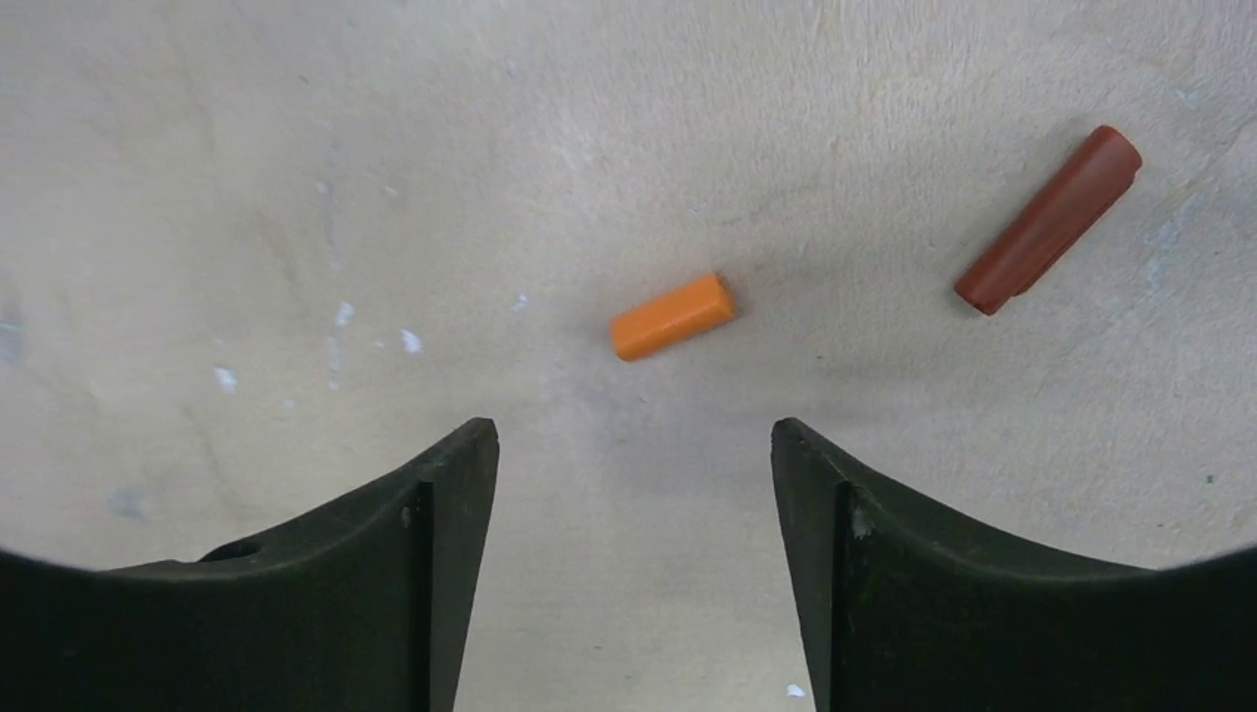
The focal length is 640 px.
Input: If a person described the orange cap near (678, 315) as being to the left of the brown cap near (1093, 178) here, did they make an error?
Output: no
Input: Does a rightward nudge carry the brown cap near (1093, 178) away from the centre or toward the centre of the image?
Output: away from the centre
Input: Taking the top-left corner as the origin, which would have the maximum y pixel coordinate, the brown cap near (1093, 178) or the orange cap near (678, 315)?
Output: the orange cap
